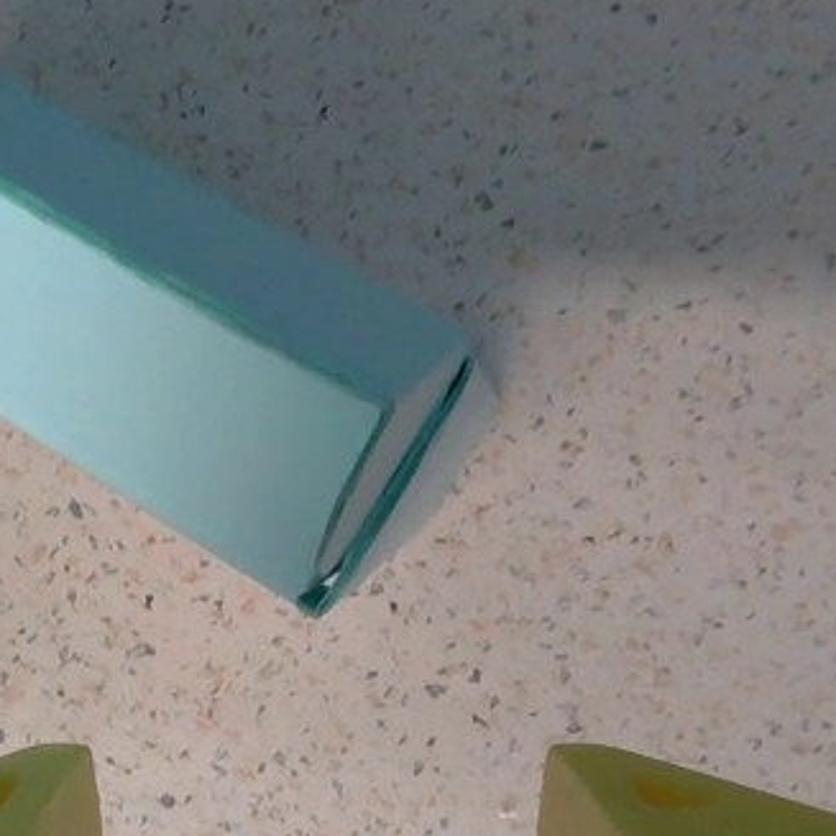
From where the fingers are now, what move reaches the thin teal paper box near (x=279, y=405)? Give all three directions.
Left by 5 mm; up by 14 mm; forward by 56 mm.

